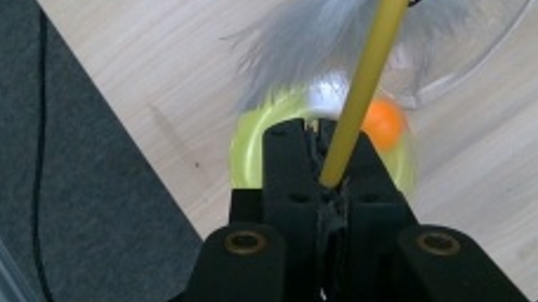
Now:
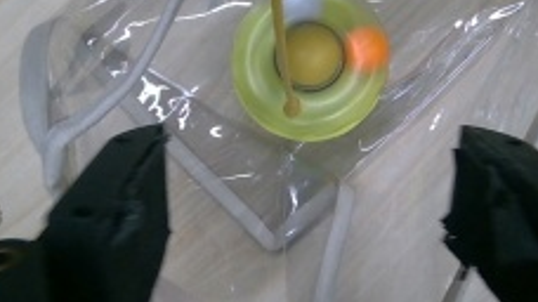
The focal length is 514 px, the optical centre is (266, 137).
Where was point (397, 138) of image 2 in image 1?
out of view
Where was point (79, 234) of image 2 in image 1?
on the gripper
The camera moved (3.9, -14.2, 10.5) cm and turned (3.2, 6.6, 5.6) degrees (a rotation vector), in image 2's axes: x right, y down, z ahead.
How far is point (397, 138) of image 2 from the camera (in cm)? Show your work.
Same point in image 1: out of view, so can't triangulate
Depth by eye ≈ 32.5 cm
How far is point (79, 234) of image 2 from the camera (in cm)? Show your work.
Same point in image 1: it moves with the camera, so can't triangulate
Depth by eye ≈ 7.0 cm
